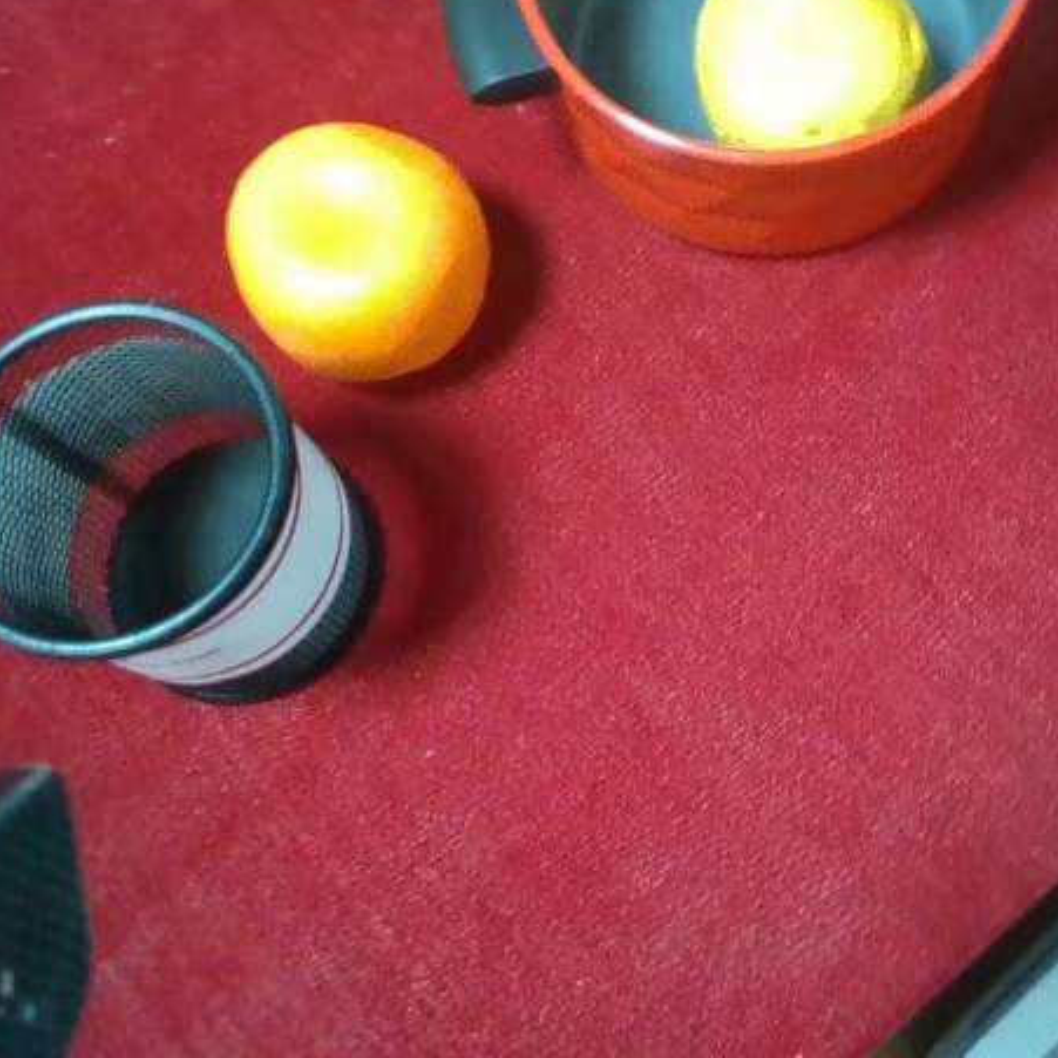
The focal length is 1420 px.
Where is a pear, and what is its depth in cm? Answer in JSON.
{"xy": [803, 36], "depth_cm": 39.0}
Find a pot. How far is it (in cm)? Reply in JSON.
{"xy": [768, 177], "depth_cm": 38.6}
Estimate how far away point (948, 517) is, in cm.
41.8
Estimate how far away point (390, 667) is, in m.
0.420
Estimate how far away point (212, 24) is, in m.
0.488
